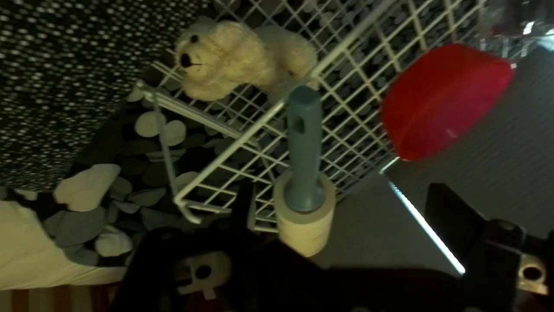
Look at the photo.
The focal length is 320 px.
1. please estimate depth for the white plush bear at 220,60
35.4 cm.
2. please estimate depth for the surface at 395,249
125.8 cm.
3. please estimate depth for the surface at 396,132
27.7 cm.
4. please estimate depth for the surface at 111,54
32.3 cm.
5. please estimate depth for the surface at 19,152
35.5 cm.
